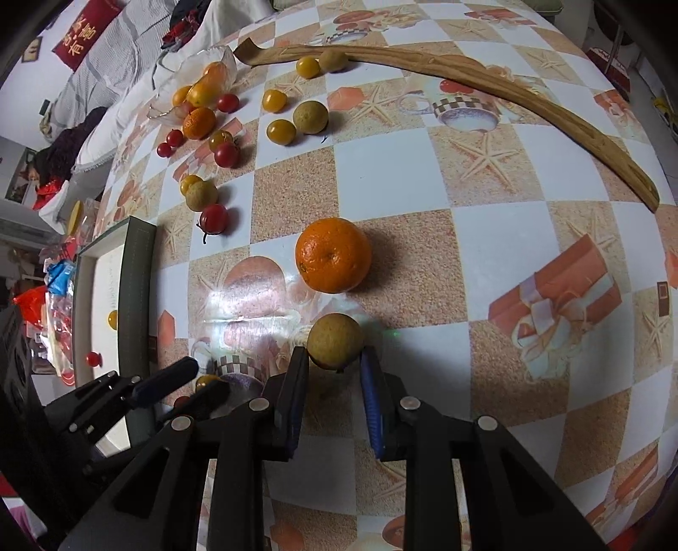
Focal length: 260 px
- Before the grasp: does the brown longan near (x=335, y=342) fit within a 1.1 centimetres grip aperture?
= no
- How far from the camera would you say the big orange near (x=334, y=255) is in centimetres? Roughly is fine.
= 12
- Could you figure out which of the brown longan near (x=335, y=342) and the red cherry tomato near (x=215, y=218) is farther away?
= red cherry tomato
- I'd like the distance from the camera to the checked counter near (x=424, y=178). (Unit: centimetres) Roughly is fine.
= 14
